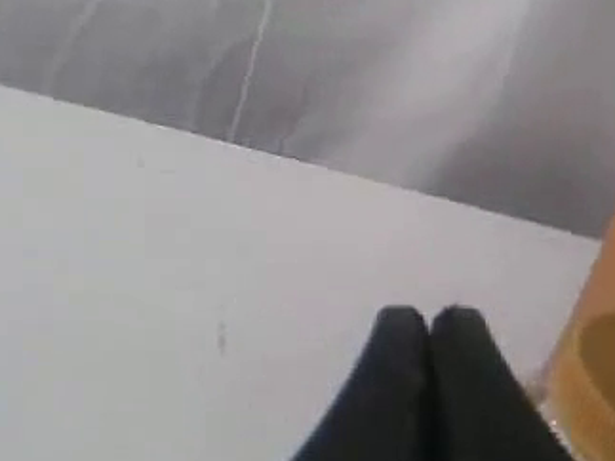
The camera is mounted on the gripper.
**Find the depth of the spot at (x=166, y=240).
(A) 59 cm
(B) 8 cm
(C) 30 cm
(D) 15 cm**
A

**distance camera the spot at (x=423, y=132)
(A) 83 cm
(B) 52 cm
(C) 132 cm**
A

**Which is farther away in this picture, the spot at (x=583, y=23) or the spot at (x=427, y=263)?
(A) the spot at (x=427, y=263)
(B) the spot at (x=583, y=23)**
B

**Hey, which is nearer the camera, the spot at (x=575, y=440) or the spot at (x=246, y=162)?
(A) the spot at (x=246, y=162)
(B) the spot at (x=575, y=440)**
B

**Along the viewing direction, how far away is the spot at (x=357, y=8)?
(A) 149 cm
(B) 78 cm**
B

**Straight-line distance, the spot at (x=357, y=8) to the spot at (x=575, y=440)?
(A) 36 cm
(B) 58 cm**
B

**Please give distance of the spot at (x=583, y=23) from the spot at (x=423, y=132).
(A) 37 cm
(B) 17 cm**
B

